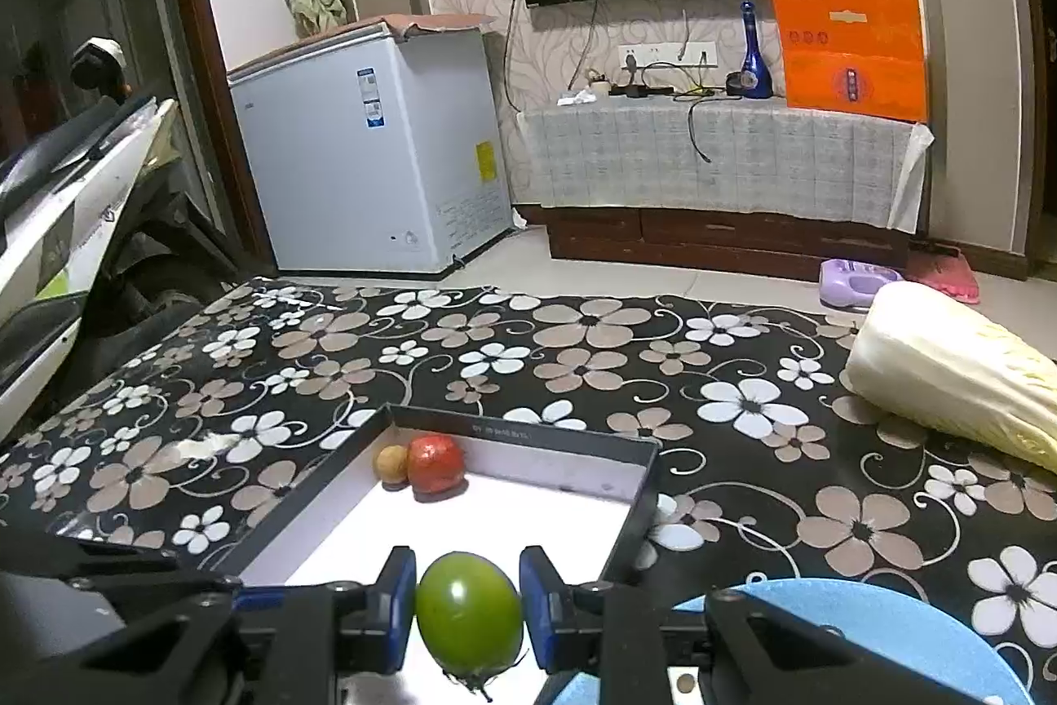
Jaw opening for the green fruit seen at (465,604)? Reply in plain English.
My estimate is 0.9 inches.
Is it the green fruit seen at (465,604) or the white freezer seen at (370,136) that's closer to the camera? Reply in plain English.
It's the green fruit.
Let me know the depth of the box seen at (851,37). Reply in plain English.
41.9 inches, roughly.
